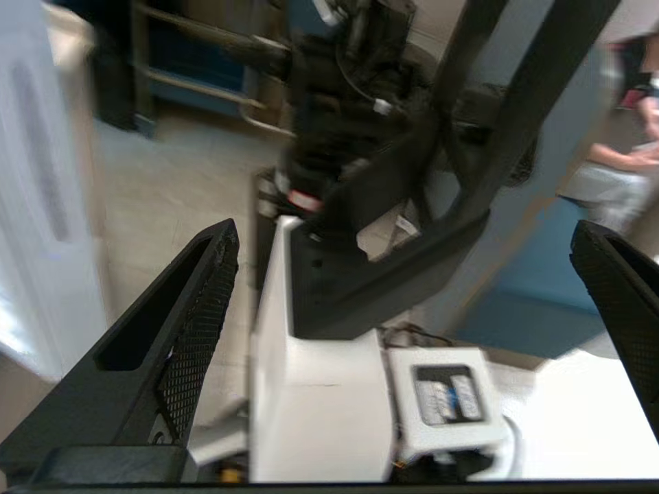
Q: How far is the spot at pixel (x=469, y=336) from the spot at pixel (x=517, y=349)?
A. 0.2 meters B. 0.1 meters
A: A. 0.2 meters
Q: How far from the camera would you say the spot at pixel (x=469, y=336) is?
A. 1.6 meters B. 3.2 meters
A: A. 1.6 meters
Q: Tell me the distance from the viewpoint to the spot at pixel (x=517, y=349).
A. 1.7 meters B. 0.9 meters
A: A. 1.7 meters
